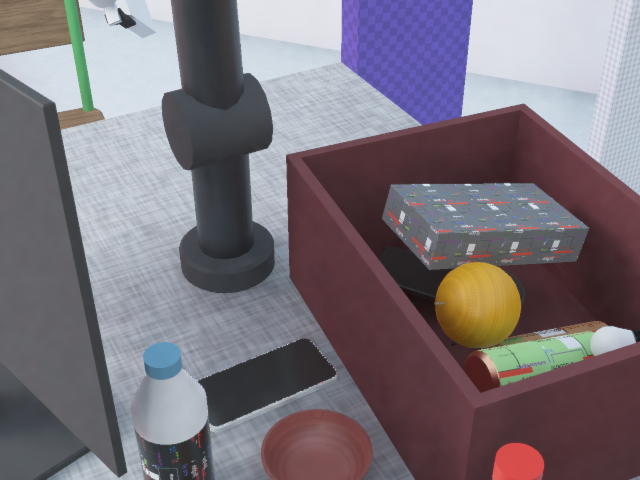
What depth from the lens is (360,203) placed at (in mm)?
1052

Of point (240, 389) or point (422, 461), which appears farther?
point (240, 389)

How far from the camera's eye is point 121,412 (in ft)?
3.011

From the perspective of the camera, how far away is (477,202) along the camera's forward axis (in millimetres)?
915

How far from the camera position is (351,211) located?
1.054 m

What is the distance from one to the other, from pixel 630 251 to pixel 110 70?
9.804 feet

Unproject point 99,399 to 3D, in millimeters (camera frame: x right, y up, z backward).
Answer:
(-155, -112, -645)

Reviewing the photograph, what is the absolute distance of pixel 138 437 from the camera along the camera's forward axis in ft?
2.500

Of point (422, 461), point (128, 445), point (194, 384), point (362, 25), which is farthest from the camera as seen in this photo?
point (362, 25)

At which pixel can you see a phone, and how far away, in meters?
(265, 383), 0.938 meters

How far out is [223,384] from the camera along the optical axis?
0.937m

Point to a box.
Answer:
(482, 224)

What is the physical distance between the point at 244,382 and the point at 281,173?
1.355 ft

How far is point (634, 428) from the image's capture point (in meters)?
0.800

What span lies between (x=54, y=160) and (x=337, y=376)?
1.617ft

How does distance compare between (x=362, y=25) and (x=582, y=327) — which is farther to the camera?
(x=362, y=25)

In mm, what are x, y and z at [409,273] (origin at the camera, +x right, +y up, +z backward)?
(100, -37, -1026)

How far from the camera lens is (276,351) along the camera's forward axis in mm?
976

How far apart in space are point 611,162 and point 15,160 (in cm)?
224.2
